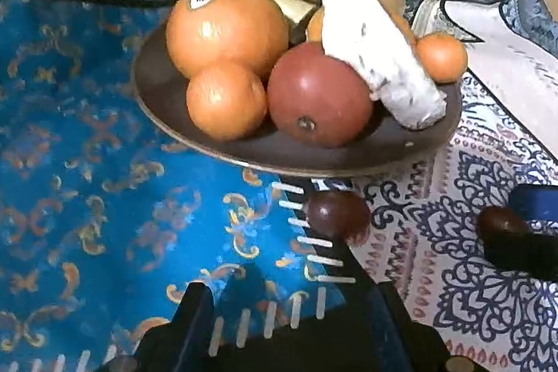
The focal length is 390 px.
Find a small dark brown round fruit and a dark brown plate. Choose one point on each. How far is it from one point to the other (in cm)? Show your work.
Small dark brown round fruit: pixel (339, 215), depth ≈ 15.5 cm
Dark brown plate: pixel (384, 144), depth ≈ 18.4 cm
Offset in the image plane ≈ 4.2 cm
Depth offset = 18.4 - 15.5 = 2.9 cm
Total distance = √(offset in the image plane² + depth offset²) = √(4.2² + 2.9²) = 5.1 cm
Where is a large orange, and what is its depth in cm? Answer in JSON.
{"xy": [217, 22], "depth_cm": 16.6}
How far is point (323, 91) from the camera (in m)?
0.157
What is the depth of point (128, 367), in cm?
7.3
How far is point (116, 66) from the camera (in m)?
0.223
